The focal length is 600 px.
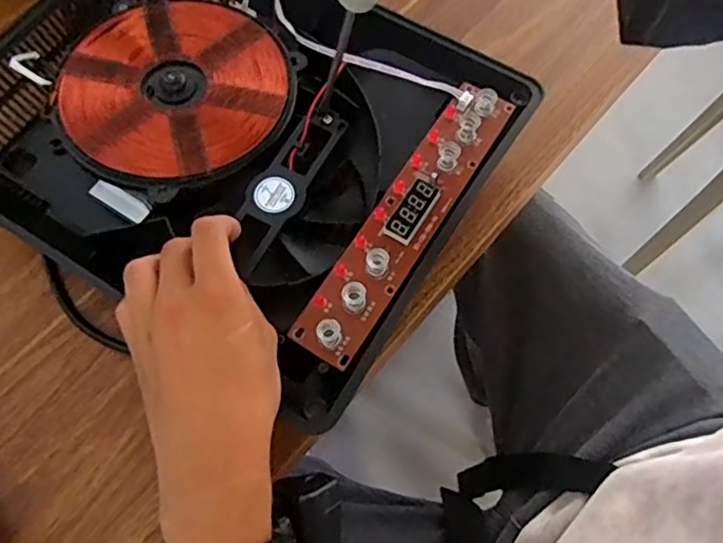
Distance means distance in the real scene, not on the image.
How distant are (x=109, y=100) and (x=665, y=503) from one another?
424mm

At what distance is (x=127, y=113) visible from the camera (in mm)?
395

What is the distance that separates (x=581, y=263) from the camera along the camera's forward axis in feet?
1.89

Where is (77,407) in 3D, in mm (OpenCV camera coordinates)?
(-177, 84, 377)

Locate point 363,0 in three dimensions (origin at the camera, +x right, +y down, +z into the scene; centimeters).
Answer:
(0.1, -13.6, 30.1)

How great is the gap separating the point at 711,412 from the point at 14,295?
53.5 cm

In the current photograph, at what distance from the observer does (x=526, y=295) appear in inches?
23.56

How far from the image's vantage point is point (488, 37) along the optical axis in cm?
48.4

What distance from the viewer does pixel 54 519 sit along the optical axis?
352mm

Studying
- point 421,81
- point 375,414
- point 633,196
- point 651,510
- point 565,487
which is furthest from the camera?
point 633,196

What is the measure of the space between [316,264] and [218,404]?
0.12 meters

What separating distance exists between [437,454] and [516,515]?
0.60 m

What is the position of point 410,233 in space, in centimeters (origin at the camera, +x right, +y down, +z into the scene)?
(2.9, -2.3, 36.1)

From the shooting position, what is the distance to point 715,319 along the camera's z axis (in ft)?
3.81

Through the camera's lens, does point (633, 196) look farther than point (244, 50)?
Yes

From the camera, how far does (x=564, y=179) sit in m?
1.29

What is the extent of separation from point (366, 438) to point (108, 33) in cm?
84.0

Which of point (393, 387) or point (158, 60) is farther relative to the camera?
point (393, 387)

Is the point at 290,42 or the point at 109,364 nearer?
the point at 109,364

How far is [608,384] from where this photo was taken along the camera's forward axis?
51.8 cm

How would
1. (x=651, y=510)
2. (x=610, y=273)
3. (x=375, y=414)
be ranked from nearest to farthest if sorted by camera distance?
1. (x=651, y=510)
2. (x=610, y=273)
3. (x=375, y=414)

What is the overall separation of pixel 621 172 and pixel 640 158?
4.5 centimetres

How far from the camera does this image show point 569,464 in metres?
0.48
